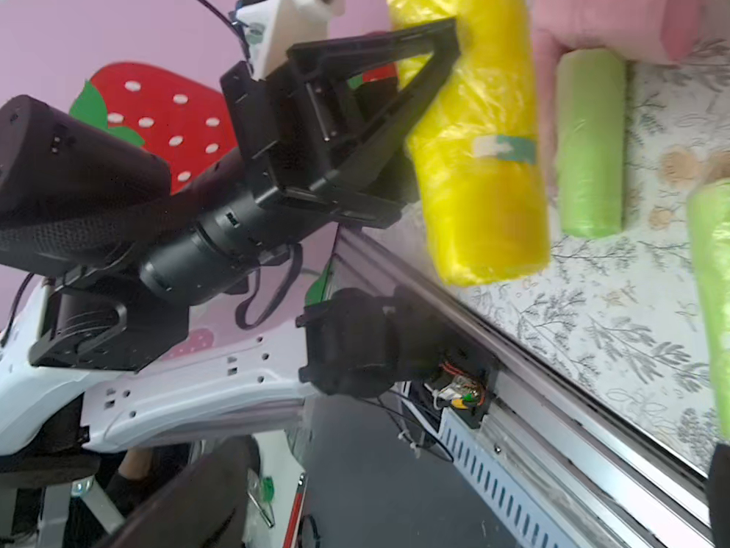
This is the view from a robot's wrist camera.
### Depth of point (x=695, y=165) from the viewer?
approximately 0.305 m

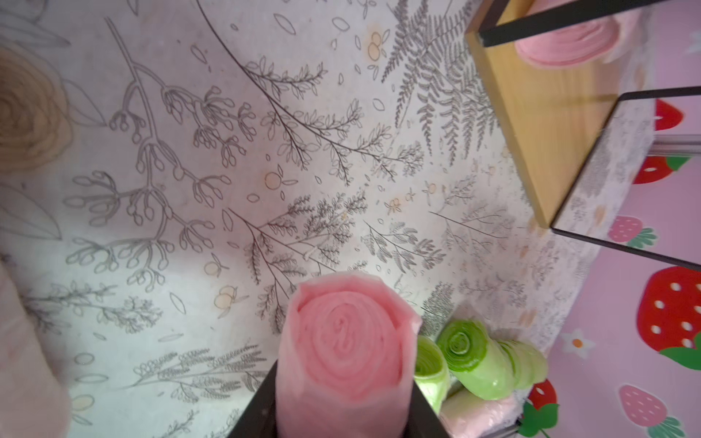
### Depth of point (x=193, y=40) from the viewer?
approximately 0.100 m

